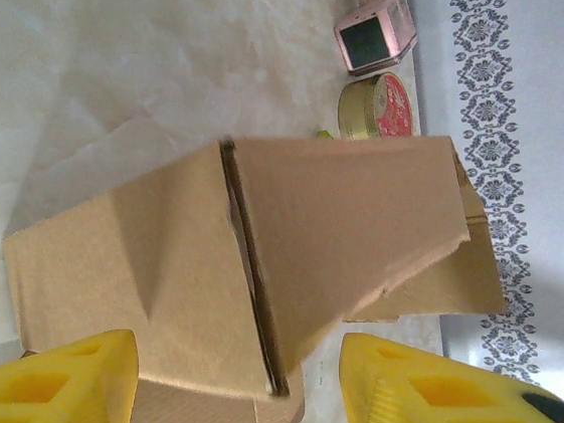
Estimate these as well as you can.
Tell me the end-effector-frame translation to the cardboard at <232, 254>.
[A] left by 0.1 centimeters, down by 2.4 centimeters and forward by 0.5 centimeters [B] left by 0.1 centimeters, up by 2.4 centimeters and forward by 0.5 centimeters
Answer: [B] left by 0.1 centimeters, up by 2.4 centimeters and forward by 0.5 centimeters
Along the tool's pointing axis, how far past the tip is the round tin at <375, 109>?
[A] 12.4 centimeters [B] 19.9 centimeters [C] 31.8 centimeters
Answer: [C] 31.8 centimeters
Measure the sideways offset of the round tin at <375, 109> from the jaws.
[A] right by 13.3 centimeters [B] left by 13.3 centimeters
Answer: [A] right by 13.3 centimeters
